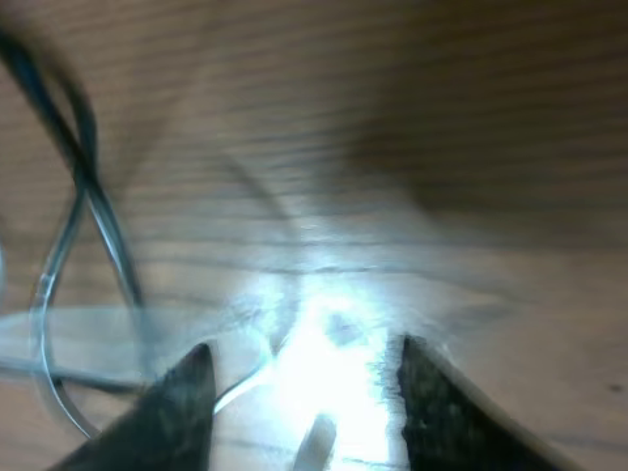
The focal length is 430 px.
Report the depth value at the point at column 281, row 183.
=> About 14.3 centimetres
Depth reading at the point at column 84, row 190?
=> About 15.8 centimetres
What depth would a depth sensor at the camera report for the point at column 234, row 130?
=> About 14.1 centimetres
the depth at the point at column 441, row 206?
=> About 13.6 centimetres
